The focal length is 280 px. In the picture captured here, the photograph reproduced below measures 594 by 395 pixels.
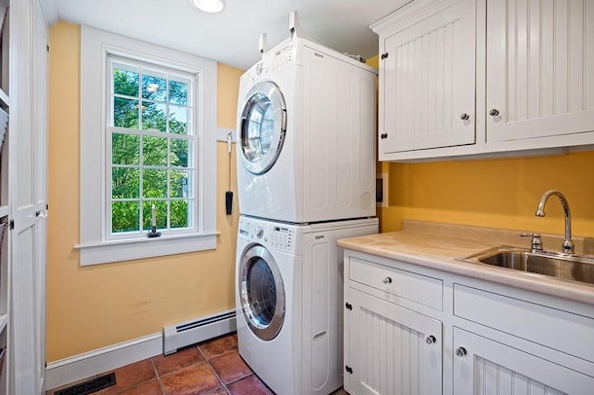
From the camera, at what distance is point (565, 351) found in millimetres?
871

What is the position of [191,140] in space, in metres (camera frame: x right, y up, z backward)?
(-0.87, 0.47, -2.35)

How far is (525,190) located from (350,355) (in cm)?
129

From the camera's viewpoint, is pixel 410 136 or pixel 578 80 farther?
pixel 410 136

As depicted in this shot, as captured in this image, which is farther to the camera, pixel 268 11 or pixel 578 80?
pixel 268 11

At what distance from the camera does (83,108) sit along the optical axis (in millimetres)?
1870

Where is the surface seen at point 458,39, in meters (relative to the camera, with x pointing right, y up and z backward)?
(0.80, 0.78, -1.39)

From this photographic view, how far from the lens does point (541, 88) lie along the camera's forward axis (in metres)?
1.16

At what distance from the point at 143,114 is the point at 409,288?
2.16m

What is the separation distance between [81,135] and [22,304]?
1.19 metres

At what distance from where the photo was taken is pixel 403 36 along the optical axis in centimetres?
163

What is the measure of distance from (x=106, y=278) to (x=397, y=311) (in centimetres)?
189

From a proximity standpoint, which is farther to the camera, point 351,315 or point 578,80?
point 351,315

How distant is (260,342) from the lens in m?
1.79

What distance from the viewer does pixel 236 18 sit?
5.80 ft

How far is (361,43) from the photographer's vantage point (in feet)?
6.77

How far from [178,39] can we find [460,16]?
179cm

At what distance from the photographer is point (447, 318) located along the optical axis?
116cm

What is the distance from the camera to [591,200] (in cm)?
129

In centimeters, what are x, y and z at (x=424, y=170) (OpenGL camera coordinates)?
(87, 18, -193)

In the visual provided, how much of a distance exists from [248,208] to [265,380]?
1.08 m

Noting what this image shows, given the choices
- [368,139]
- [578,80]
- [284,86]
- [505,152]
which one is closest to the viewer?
[578,80]

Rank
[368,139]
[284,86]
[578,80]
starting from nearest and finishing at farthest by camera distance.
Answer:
[578,80]
[284,86]
[368,139]
